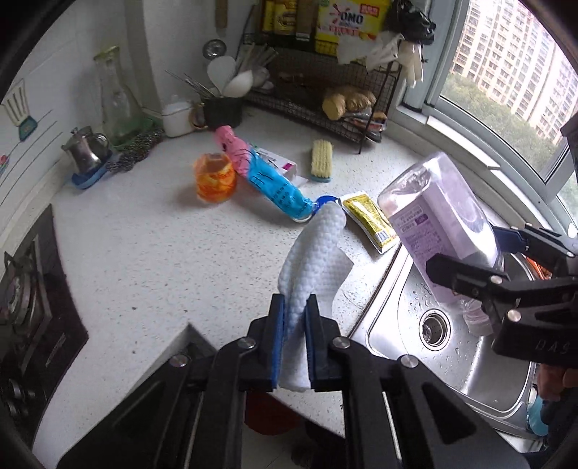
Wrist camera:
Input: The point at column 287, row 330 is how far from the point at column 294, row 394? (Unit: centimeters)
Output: 14.2 centimeters
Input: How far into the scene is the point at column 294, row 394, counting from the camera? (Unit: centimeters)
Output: 18.9 centimeters
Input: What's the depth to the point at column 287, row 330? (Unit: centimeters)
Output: 10.4 centimeters
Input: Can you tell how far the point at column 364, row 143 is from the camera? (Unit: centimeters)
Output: 43.5 centimeters
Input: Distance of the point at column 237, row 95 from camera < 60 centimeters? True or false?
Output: True
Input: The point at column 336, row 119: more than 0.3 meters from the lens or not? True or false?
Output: True
